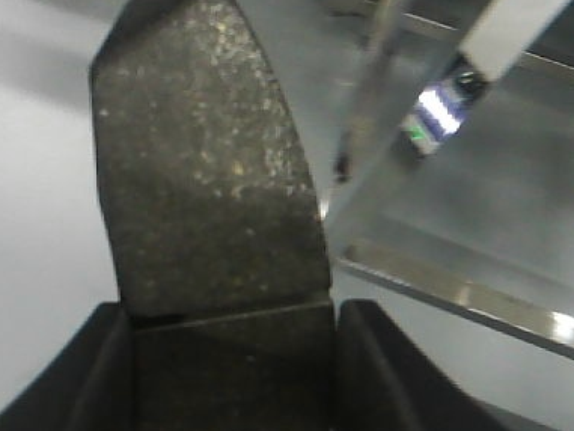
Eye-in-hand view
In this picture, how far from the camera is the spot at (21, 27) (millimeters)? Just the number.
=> 1188
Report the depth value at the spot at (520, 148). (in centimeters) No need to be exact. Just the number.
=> 140
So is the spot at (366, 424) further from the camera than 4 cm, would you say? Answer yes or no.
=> yes
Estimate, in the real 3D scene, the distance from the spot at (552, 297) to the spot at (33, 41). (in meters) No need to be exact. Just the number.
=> 0.97
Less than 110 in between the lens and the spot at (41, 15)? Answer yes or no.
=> yes
